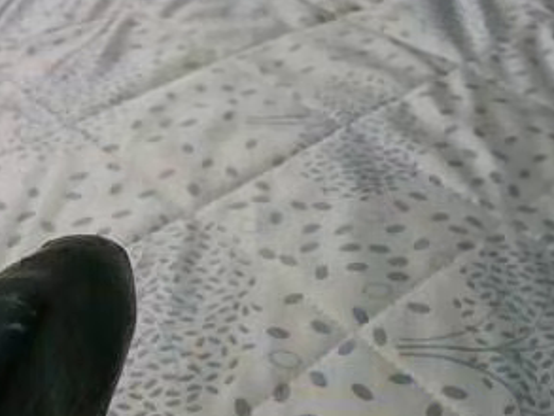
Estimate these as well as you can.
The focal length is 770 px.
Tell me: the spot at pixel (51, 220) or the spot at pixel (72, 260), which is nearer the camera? The spot at pixel (72, 260)
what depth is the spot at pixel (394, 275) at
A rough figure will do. Roughly 0.31 meters
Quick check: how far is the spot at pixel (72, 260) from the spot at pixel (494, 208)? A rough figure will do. Roughly 0.28 meters
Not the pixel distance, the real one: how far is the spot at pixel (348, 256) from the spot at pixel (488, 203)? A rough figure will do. Roughly 0.07 meters
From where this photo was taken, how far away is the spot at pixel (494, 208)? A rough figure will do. Roughly 0.34 meters
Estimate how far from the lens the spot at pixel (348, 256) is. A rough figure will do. Roughly 0.32 meters
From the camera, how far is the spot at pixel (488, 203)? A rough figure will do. Roughly 0.35 meters
